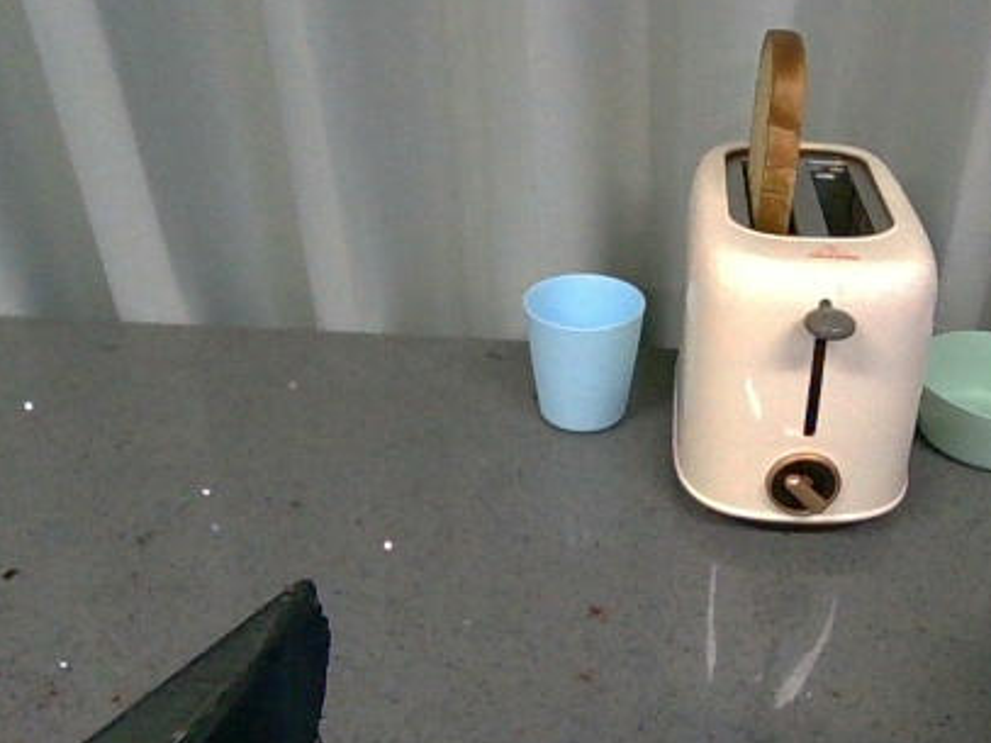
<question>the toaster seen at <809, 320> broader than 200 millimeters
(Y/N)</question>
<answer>N</answer>
